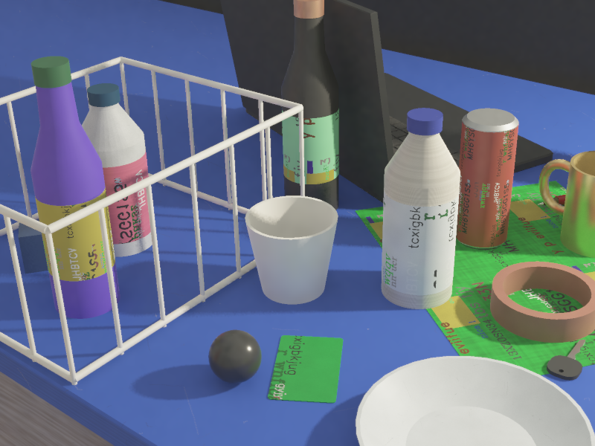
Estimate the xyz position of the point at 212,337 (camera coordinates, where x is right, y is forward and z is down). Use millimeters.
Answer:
(-74, 786, 100)

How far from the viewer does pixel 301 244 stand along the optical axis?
0.786 meters

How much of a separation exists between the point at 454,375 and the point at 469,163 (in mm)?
242

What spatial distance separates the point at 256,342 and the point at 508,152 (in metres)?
0.314

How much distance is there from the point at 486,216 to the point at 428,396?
0.249 metres

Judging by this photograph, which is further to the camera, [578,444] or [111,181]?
[111,181]

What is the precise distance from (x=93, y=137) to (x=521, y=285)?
1.398ft

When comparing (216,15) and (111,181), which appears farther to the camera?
(216,15)

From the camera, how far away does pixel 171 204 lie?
101.0 centimetres

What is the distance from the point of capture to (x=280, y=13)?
3.378 ft

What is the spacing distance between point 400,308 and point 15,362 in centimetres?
34.0

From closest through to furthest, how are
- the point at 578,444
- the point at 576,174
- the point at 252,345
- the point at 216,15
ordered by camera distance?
the point at 578,444 < the point at 252,345 < the point at 576,174 < the point at 216,15

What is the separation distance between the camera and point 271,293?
2.721 feet

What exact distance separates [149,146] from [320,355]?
49.4 cm

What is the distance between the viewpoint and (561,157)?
109.7 cm

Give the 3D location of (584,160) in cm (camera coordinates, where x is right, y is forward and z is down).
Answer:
(28.7, 90.5, -6.2)

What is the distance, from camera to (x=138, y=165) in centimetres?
88.1

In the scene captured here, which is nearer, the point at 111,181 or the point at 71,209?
the point at 71,209

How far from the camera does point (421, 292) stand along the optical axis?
808 millimetres

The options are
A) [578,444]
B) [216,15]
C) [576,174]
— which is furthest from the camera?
[216,15]

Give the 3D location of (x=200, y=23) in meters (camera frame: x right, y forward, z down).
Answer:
(-0.177, 1.642, -0.363)

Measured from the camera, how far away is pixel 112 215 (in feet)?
2.915

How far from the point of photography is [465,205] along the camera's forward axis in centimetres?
88.9
